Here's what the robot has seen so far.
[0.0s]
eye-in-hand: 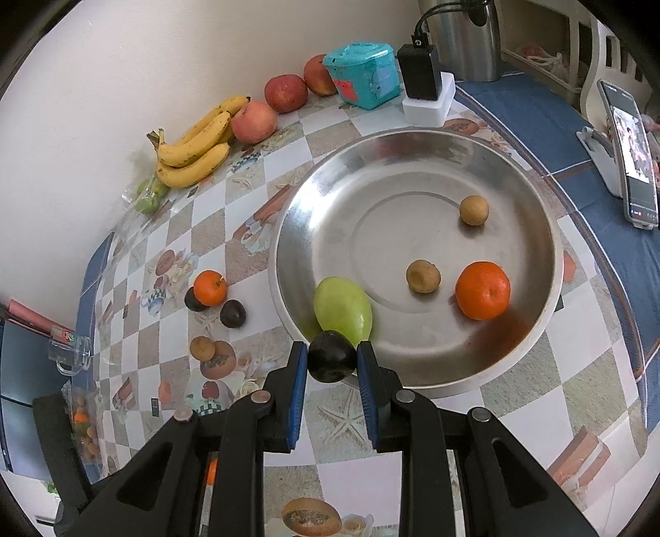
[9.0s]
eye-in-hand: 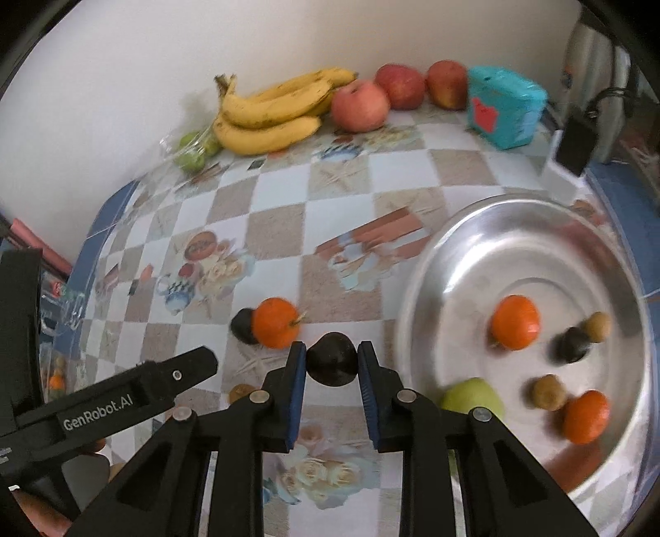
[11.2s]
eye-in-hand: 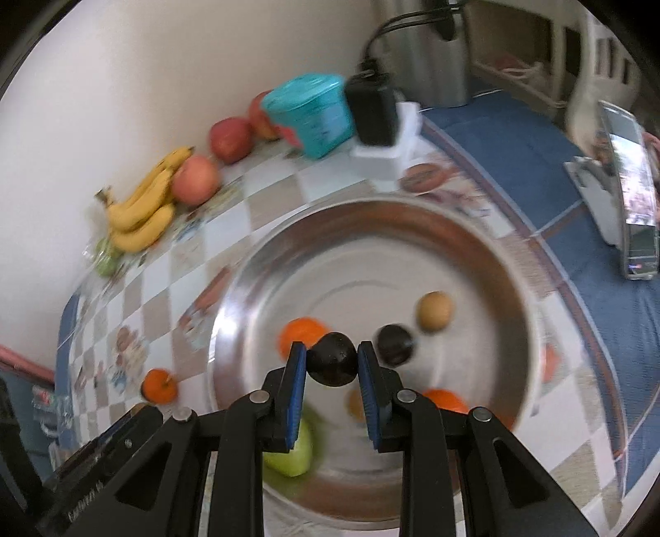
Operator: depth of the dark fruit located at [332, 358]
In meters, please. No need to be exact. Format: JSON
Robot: {"estimate_m": 0.12}
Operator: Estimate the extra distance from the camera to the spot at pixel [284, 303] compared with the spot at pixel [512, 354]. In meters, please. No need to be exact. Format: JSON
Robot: {"estimate_m": 0.08}
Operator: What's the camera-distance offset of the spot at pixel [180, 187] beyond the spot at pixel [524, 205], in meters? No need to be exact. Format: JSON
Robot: {"estimate_m": 0.11}
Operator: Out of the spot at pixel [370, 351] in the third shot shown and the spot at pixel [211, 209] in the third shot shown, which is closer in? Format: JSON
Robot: {"estimate": "spot at pixel [370, 351] in the third shot shown"}
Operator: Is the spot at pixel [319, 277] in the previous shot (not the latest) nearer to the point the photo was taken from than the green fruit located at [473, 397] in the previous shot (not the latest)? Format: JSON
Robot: {"estimate": false}
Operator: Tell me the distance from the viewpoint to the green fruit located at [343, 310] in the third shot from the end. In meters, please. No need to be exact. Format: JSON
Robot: {"estimate_m": 0.16}
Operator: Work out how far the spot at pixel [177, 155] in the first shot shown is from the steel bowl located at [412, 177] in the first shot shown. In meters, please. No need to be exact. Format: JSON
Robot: {"estimate_m": 0.37}
